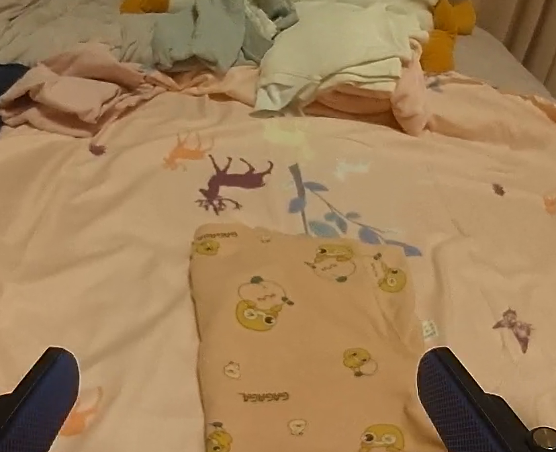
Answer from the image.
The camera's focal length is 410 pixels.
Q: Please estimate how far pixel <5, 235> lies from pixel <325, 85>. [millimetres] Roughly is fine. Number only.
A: 481
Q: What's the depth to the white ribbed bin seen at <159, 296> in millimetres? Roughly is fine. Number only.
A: not visible
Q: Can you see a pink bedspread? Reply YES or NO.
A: YES
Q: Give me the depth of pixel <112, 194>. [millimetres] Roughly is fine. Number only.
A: 424
